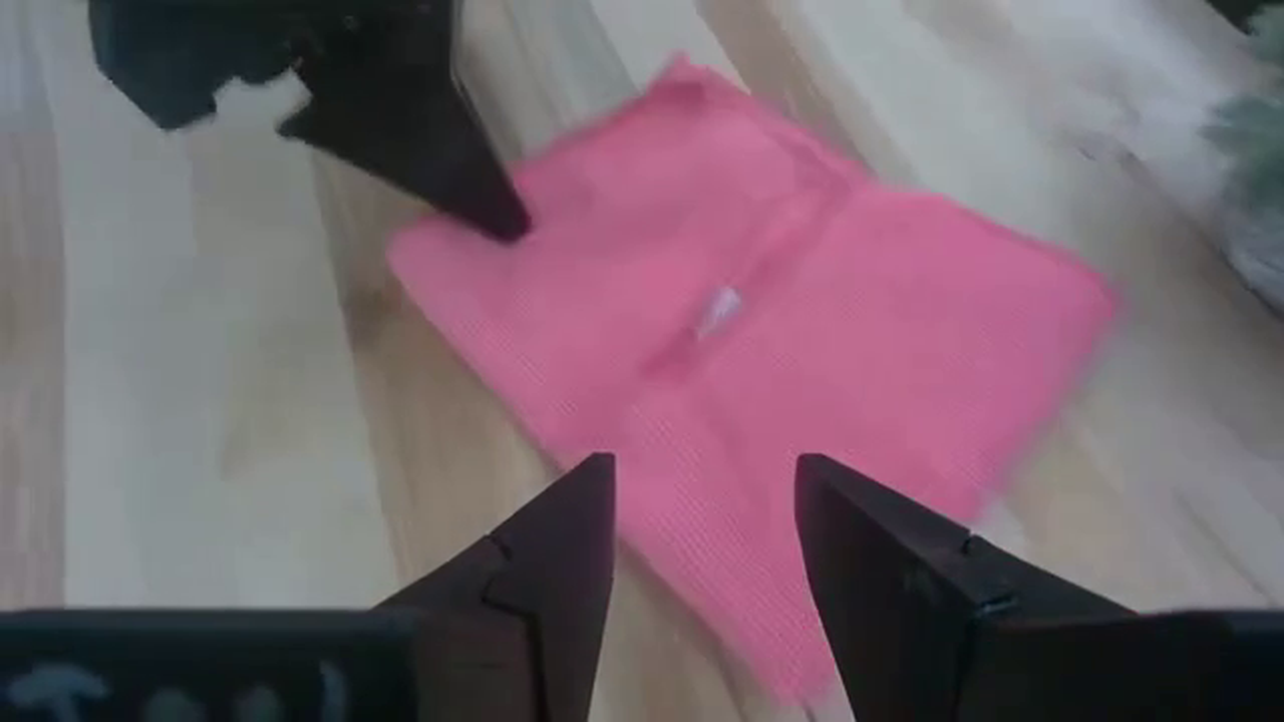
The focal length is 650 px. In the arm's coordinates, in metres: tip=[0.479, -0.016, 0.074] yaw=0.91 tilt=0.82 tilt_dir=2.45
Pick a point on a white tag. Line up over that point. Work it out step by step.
White tag: at (717, 307)
Spot straight below the gripper: (673, 561)
Gap right in the image ≈ 0.016 m
Gap up in the image ≈ 0.083 m
Image right, in the arm's axes = (cos(yaw), sin(yaw)) = (cos(0.91), sin(0.91)) = (0.614, 0.790)
Image up, in the arm's axes = (-sin(yaw), cos(yaw)) = (-0.790, 0.614)
Move = gap right · image right + gap up · image up = 0.016 · (0.614, 0.790) + 0.083 · (-0.790, 0.614) = (-0.056, 0.064) m
Target = tip + move = (0.479, -0.016) + (-0.056, 0.064) = (0.423, 0.048) m
Length of the move = √((-0.056)² + 0.064²) = 0.085 m
Already lined up (within 0.02 m)? 0.085 ≥ 0.02, so no
